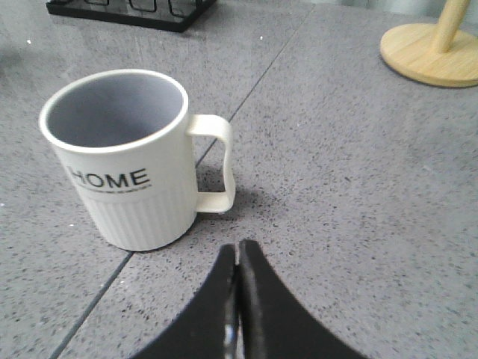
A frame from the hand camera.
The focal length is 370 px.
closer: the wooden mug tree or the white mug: white mug
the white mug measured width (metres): 0.09
